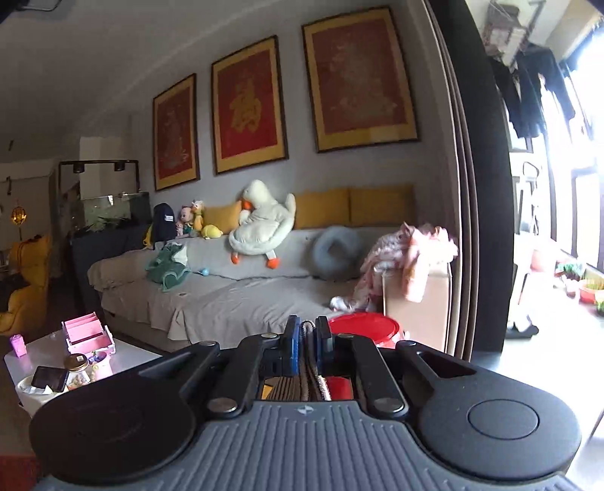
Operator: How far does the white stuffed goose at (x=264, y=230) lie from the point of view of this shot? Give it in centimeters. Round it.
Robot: ~179 centimeters
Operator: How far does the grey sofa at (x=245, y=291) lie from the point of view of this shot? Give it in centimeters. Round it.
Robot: ~150 centimeters
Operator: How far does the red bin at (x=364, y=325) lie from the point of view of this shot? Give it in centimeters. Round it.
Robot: ~77 centimeters
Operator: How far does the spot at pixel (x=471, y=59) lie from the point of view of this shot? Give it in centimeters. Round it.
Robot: ~95 centimeters
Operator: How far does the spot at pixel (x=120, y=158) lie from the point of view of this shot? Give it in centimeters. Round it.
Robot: ~276 centimeters
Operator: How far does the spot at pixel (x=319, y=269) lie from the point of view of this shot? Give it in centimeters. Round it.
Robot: ~156 centimeters
